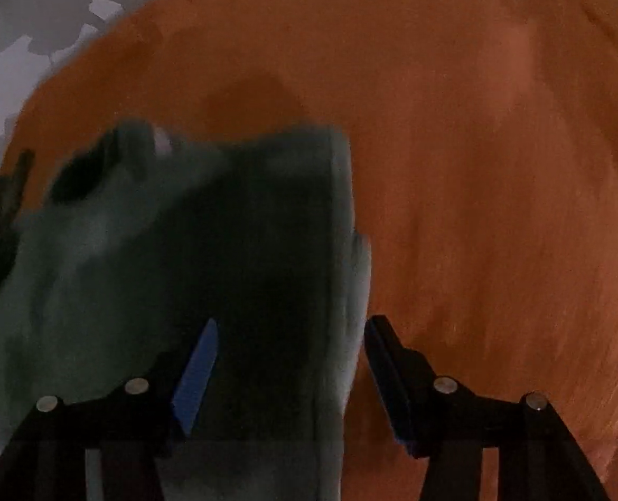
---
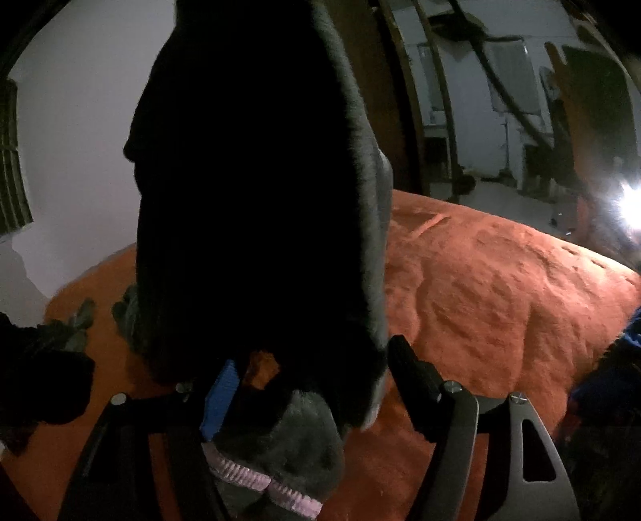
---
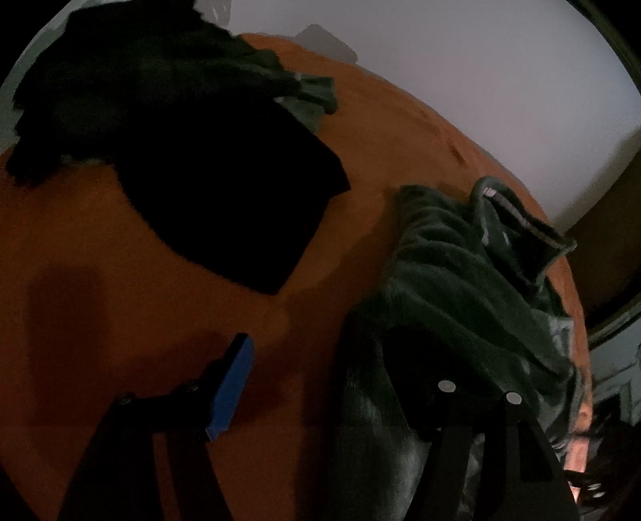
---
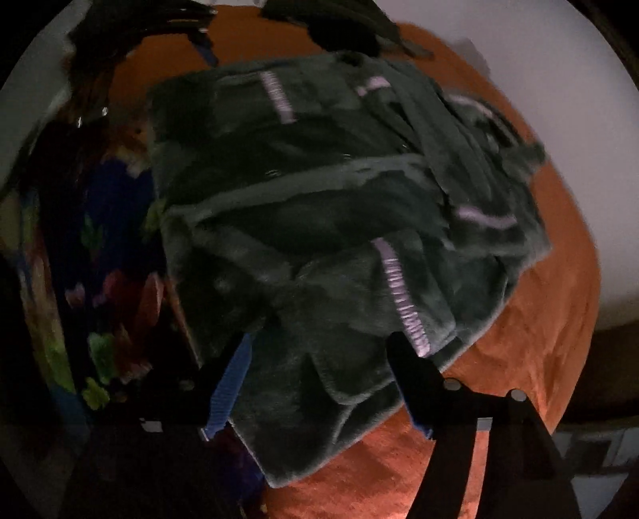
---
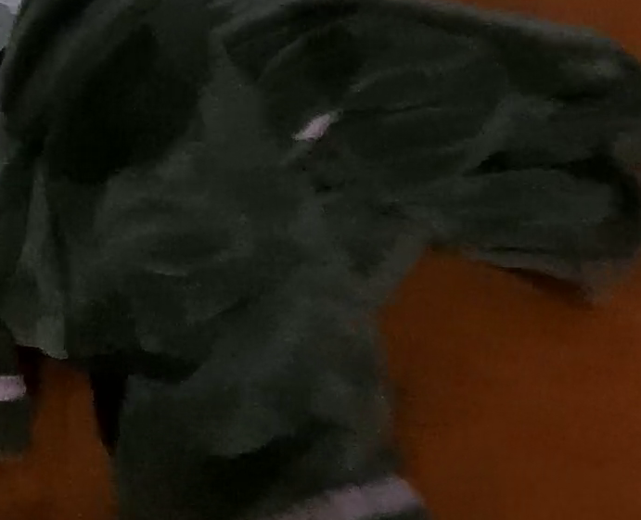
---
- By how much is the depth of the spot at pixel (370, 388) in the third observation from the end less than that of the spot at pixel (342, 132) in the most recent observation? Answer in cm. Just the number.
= 16
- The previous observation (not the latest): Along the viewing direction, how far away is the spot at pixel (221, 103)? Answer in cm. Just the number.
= 26
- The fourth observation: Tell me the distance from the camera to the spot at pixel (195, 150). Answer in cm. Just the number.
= 24
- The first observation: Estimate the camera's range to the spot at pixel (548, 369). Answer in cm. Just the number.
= 13
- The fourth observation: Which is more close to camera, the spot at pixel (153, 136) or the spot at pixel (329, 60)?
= spot at pixel (153, 136)
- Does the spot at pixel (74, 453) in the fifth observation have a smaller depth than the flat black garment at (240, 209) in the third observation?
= No
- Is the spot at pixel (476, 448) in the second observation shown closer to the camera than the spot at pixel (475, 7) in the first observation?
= Yes
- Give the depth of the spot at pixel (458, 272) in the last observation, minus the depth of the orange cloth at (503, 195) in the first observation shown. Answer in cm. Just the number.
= 13
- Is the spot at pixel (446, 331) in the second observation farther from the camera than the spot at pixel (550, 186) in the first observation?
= Yes
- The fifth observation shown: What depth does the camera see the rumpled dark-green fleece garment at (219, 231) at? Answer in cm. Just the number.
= 24
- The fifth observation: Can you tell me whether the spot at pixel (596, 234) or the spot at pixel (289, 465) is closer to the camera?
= spot at pixel (289, 465)
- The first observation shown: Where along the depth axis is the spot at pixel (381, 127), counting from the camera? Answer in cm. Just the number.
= 21
